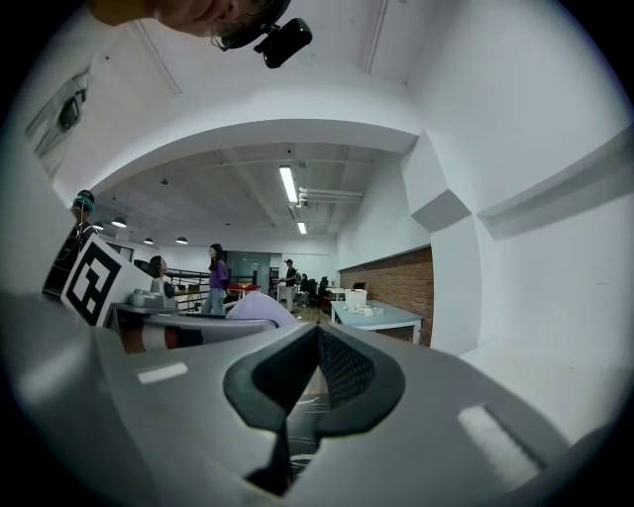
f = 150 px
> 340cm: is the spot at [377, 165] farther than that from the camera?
no
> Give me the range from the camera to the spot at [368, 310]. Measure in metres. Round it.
1.42
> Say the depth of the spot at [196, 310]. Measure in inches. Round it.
105
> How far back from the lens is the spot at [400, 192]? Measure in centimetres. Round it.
153
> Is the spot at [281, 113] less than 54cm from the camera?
no
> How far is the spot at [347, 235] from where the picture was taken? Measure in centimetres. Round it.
440
